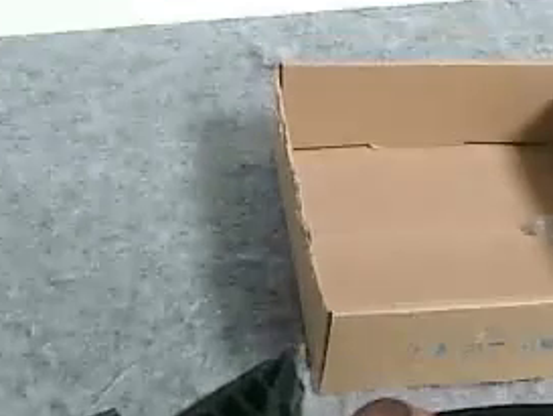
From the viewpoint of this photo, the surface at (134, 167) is 17.5 inches away.
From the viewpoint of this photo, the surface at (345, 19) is 21.7 inches away.
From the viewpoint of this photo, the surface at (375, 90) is 17.3 inches away.
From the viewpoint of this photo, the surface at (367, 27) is 21.5 inches away.
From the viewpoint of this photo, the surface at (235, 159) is 17.9 inches away.
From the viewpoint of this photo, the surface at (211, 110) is 18.9 inches away.
